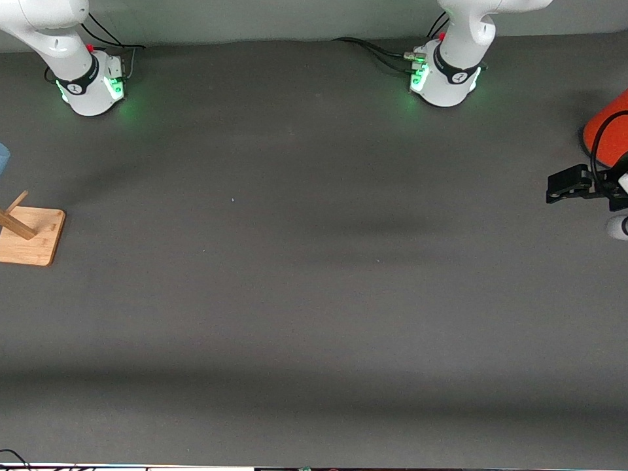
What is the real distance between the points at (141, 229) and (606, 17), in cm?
148.0
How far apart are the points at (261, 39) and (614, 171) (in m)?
1.05
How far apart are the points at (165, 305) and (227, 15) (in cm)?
85.8
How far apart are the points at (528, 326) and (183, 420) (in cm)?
83.2
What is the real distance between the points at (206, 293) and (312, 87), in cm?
67.6
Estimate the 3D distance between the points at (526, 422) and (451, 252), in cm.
40.5
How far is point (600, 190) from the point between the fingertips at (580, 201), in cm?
8.6
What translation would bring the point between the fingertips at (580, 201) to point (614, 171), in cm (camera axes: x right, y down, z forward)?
-4.2, -2.8, -11.0
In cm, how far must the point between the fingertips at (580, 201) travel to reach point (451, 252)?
44.9
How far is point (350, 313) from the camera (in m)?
1.03
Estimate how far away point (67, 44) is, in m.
1.05
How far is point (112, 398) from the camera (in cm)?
98.7
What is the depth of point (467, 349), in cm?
98.9
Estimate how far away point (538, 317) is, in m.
1.01
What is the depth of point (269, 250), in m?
1.10
